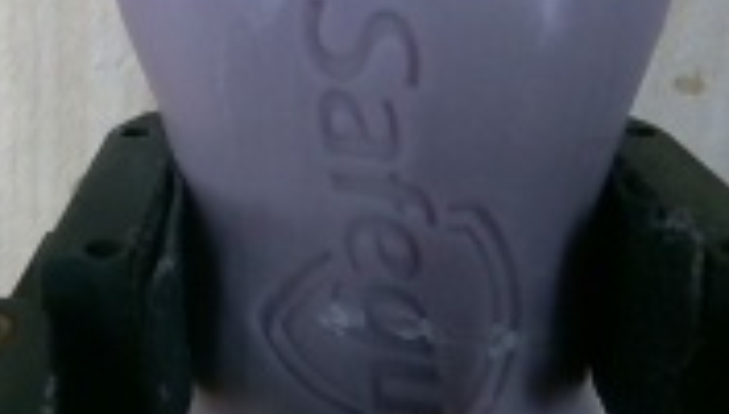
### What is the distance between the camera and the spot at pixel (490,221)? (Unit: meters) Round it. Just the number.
0.07

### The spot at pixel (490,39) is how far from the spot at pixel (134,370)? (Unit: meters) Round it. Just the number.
0.04

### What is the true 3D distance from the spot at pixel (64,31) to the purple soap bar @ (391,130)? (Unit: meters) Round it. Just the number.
0.07

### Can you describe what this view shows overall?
A smooth, pale purple object with embossed lettering and a shield-like outline fills the middle of the view. Dark gripper jaws sit on its left and right sides. Behind it is a light, cream-coloured surface.

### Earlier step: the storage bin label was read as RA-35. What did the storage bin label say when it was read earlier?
RA-35

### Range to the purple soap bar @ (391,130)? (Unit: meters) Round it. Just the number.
0.07

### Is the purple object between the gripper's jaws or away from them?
It is between the two jaws.

